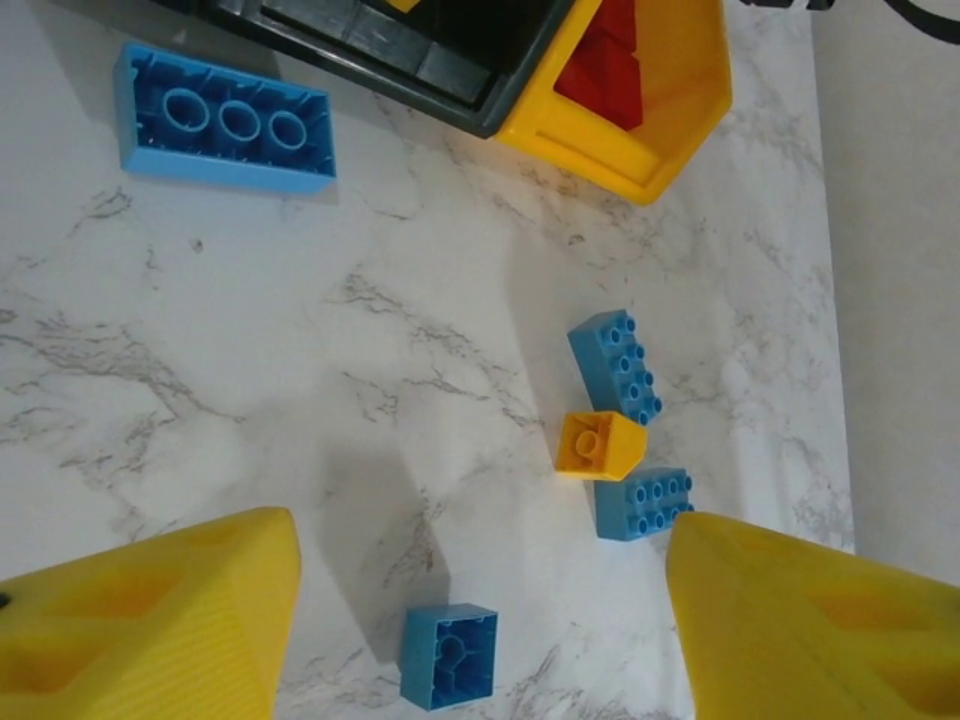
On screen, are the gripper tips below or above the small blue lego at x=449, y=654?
above
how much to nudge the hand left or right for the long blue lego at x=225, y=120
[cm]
8cm left
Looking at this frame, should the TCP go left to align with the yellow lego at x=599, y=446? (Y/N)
N
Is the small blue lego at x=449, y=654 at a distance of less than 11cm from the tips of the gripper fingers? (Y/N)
N
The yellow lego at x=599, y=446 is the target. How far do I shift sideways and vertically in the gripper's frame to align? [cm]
6cm right, then 11cm down
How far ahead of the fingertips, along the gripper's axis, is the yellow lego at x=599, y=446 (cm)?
16cm
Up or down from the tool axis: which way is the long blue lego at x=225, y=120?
up
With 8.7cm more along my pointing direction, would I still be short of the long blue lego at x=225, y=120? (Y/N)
Y
